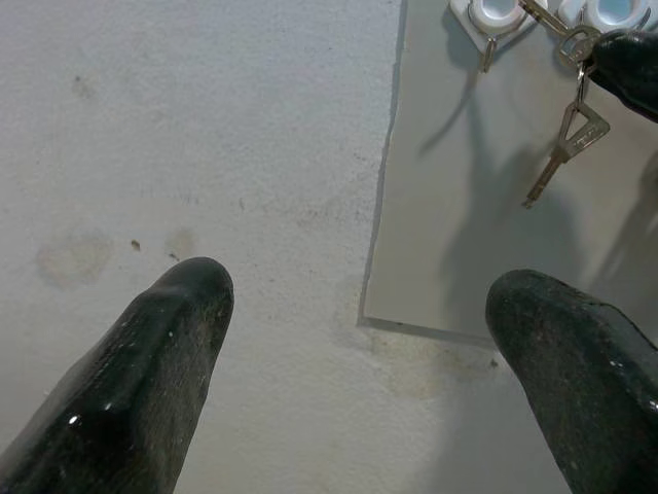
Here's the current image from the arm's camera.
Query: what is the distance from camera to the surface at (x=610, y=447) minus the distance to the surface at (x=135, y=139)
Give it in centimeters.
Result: Around -24.0 centimetres.
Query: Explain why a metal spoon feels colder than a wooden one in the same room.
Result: Metal conducts heat away from your hand faster than wood does.
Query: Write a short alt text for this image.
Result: Dark gripper fingers near hanging metal keys
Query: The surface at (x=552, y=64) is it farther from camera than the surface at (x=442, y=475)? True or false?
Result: False.
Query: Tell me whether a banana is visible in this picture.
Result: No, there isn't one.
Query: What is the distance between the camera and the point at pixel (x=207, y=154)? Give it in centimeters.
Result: Around 29.4 centimetres.
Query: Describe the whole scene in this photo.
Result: Two dark, glossy gripper fingers reach in from the bottom over a pale, stained surface. At the upper right, metal keys hang near white fittings on a light-coloured panel, and another dark, rounded tip touches them. Soft shadows fall across the panel.
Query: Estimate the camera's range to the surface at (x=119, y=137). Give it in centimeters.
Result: Around 30.7 centimetres.
